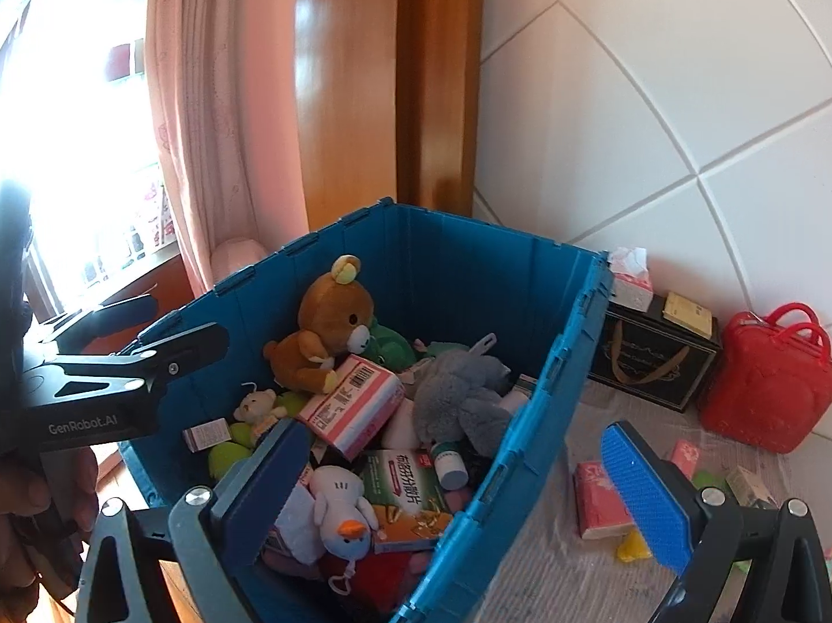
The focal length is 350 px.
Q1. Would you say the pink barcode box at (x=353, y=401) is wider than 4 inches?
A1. no

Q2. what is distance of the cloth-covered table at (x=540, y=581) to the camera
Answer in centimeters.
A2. 37.2 centimeters

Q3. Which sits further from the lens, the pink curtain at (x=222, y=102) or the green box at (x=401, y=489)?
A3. the pink curtain

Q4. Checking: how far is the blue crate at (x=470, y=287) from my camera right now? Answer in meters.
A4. 0.621 meters

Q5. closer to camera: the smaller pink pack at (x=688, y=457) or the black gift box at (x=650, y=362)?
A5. the smaller pink pack

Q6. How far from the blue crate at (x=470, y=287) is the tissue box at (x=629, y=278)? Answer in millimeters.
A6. 284 millimeters

